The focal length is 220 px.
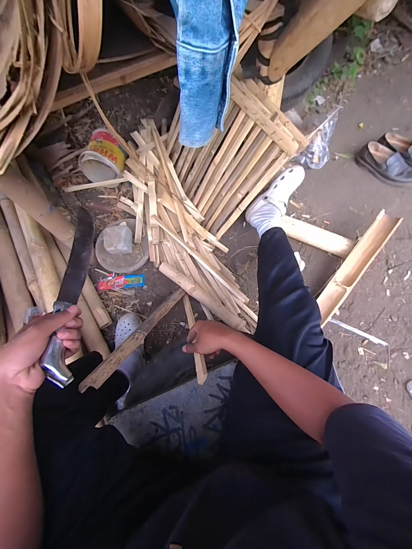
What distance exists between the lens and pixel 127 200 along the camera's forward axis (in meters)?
1.035

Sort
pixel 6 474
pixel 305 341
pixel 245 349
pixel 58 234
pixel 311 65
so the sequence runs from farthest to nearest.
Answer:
pixel 311 65 → pixel 58 234 → pixel 305 341 → pixel 245 349 → pixel 6 474

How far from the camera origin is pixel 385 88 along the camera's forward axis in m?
1.127

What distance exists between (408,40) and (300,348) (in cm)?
183.8

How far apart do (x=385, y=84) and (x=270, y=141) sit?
1.039m

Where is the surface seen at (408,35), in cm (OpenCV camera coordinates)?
(111.2, -131.2, 120.9)

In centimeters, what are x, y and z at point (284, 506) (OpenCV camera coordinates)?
(9.3, 27.7, 26.3)

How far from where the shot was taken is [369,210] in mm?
974

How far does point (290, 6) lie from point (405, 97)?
39.79 inches

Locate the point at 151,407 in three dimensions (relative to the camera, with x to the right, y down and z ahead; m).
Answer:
(-0.133, 0.327, 0.543)

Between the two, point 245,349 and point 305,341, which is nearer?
point 245,349

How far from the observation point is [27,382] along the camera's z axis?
0.285 m

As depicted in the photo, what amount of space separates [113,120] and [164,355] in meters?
1.348

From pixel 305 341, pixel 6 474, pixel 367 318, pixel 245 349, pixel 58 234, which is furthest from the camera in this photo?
pixel 367 318

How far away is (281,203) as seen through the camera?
0.832 meters

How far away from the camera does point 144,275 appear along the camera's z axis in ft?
3.160

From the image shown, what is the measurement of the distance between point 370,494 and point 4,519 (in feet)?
1.308

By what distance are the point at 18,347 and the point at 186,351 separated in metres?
0.331

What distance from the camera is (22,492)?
0.903 feet

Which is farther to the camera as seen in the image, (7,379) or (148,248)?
(148,248)

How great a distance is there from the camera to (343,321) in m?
0.860

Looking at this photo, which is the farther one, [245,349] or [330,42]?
[330,42]

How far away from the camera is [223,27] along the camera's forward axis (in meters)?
0.201
